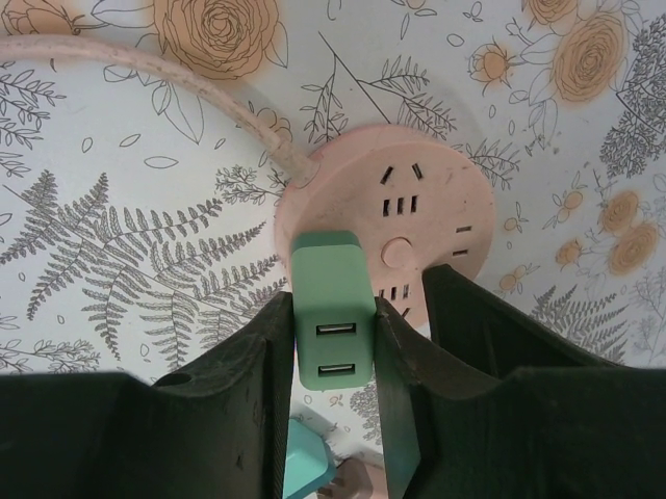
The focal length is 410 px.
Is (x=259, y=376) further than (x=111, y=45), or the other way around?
(x=111, y=45)

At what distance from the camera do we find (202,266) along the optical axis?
0.192 metres

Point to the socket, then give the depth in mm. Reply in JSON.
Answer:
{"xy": [401, 213], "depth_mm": 171}

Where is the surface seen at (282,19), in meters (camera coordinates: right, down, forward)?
(-0.017, -0.086, 0.151)

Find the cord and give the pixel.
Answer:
(163, 67)

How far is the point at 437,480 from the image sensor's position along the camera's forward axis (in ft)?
0.222

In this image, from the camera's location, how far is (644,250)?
0.280 m

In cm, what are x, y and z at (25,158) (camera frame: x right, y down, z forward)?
(-11.3, -3.4, 15.0)

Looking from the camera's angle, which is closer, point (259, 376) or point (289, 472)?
point (259, 376)

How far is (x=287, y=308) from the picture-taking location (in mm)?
131

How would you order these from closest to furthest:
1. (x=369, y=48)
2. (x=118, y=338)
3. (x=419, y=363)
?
(x=419, y=363) → (x=369, y=48) → (x=118, y=338)

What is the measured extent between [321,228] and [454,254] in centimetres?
6.9

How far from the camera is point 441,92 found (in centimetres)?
18.3

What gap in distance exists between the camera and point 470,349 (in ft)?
0.559

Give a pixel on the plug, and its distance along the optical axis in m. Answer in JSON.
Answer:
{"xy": [330, 282], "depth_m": 0.136}

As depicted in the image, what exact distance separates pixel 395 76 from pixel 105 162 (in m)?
0.124

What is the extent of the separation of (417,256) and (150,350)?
14.2 cm

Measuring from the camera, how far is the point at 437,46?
172 millimetres

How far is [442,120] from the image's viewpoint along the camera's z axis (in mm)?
189

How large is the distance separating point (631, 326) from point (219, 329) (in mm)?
320
